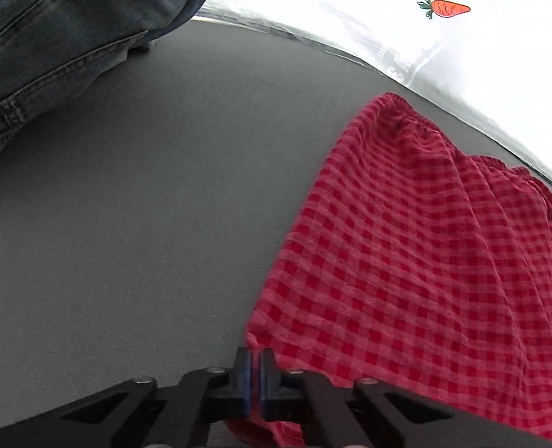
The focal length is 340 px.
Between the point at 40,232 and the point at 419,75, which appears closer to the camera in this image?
the point at 40,232

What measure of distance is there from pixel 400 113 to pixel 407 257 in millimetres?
206

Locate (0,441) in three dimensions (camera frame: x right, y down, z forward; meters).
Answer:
(-0.061, 0.045, 0.043)

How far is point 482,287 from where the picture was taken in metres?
0.223

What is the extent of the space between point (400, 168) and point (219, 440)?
0.902ft

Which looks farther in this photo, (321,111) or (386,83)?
(386,83)

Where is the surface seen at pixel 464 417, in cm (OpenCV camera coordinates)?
(4.8, 4.5, 6.3)

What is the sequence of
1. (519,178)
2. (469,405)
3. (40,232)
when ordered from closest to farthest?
(469,405)
(40,232)
(519,178)

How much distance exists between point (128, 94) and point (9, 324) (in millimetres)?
243

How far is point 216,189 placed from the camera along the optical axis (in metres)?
0.240

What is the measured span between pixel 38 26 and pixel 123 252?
17.1 centimetres

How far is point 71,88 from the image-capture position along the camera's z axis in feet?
0.680

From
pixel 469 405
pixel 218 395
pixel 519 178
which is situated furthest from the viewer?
pixel 519 178

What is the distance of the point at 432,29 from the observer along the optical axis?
39.7 centimetres

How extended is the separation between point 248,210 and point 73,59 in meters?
0.173

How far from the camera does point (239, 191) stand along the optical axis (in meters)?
0.245

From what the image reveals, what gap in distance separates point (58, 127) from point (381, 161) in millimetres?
295

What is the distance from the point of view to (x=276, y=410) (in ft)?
0.290

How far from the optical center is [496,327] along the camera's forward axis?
0.199 metres

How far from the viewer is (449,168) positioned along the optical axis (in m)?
0.298

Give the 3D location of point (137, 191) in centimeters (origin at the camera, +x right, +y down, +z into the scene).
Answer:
(-9.6, -2.5, 22.2)

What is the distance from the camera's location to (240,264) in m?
0.206

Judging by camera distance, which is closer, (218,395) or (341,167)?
(218,395)
